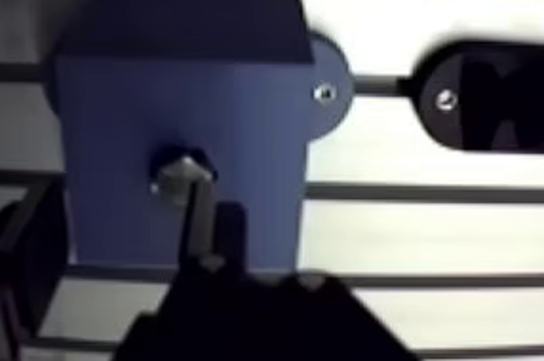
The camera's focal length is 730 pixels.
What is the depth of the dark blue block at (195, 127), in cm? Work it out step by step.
Real size ≈ 7.4 cm
Edge pixels: (62, 125), (313, 129)
Size in the image = √((313 − 62)² + (129 − 125)²) = 251 px
Distance from the camera = focal length × real size ÷ size in the image = 730 × 7.4 ÷ 251 = 21.5 cm
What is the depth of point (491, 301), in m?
0.341
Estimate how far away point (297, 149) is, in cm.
21.6
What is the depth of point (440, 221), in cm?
31.6
